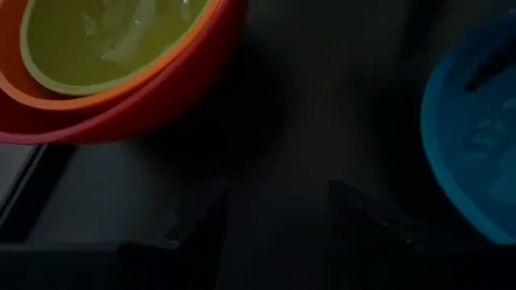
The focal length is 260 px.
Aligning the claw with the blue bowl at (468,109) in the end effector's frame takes 4.8 inches to the right and 0.9 inches up.
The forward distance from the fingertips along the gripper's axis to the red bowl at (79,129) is 1.8 inches.
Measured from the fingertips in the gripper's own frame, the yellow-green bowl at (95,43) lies 6.3 inches to the left, 2.6 inches up and 6.1 inches forward.
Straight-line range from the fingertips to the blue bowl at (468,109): 5.5 inches.
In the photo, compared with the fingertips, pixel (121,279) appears lower.
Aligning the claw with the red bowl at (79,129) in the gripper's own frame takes 4.5 inches to the left and 0.6 inches up.
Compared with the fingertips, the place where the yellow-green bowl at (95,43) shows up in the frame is higher.
